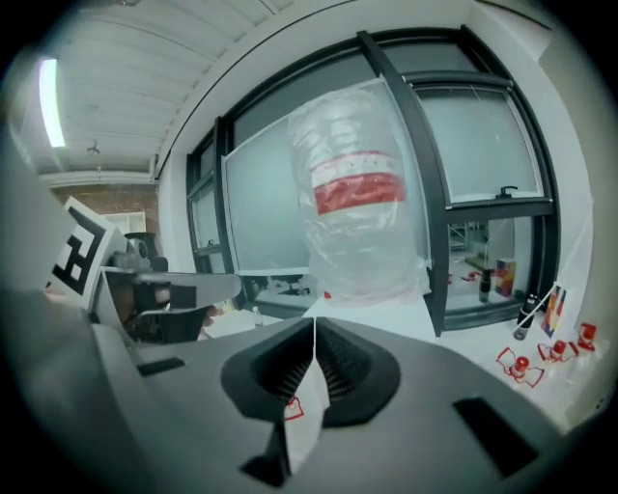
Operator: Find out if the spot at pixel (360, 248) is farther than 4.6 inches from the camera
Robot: yes
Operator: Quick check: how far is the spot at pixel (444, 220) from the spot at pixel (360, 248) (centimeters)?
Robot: 62.7 centimeters
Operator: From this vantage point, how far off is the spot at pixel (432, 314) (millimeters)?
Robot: 590 millimeters
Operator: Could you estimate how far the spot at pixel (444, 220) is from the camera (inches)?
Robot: 21.3 inches
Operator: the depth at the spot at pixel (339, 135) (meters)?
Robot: 0.228 meters
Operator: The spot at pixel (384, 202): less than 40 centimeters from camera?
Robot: yes
